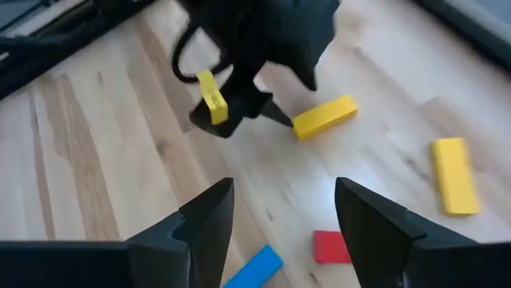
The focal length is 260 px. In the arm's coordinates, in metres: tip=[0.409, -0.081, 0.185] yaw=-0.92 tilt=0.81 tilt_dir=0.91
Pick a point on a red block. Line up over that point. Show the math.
Red block: pixel (331, 246)
Where the gripper would land: (313, 229)
Offset right in the image ≈ 0.017 m
Offset up in the image ≈ -0.014 m
Image right, in the arm's axes = (cos(yaw), sin(yaw)) = (cos(-0.92), sin(-0.92)) = (0.606, -0.796)
Image up, in the arm's axes = (-sin(yaw), cos(yaw)) = (0.796, 0.606)
Move = offset right × image right + offset up × image up = 0.017 × (0.606, -0.796) + (-0.014) × (0.796, 0.606) = (-0.001, -0.022) m
Target = tip + move = (0.409, -0.081) + (-0.001, -0.022) = (0.408, -0.103) m
Distance to move = √((-0.001)² + (-0.022)²) = 0.022 m
Lined up already (within 0.02 m)? 0.022 ≥ 0.02, so no
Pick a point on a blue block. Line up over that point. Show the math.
Blue block: pixel (251, 268)
Where the gripper would land: (313, 229)
Offset right in the image ≈ -0.066 m
Offset up in the image ≈ -0.035 m
Image right, in the arm's axes = (cos(yaw), sin(yaw)) = (cos(-0.92), sin(-0.92)) = (0.606, -0.796)
Image up, in the arm's axes = (-sin(yaw), cos(yaw)) = (0.796, 0.606)
Move = offset right × image right + offset up × image up = -0.066 × (0.606, -0.796) + (-0.035) × (0.796, 0.606) = (-0.068, 0.031) m
Target = tip + move = (0.409, -0.081) + (-0.068, 0.031) = (0.341, -0.050) m
Distance to move = √((-0.068)² + 0.031²) = 0.075 m
Lined up already (within 0.02 m)? 0.075 ≥ 0.02, so no
